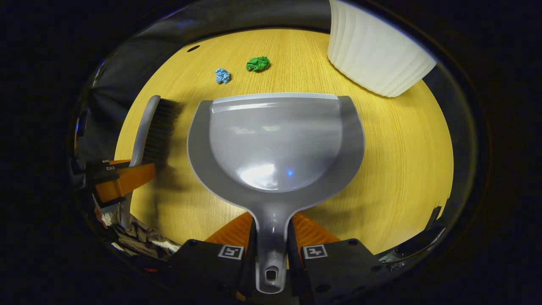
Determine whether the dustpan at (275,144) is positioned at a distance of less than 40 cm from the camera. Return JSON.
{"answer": true}
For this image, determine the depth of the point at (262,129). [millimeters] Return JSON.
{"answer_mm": 162}
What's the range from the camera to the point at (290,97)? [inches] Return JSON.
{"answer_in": 6.2}
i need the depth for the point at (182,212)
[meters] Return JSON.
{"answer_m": 0.165}
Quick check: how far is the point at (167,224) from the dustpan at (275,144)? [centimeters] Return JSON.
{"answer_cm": 25.5}
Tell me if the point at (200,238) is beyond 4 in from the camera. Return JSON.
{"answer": true}
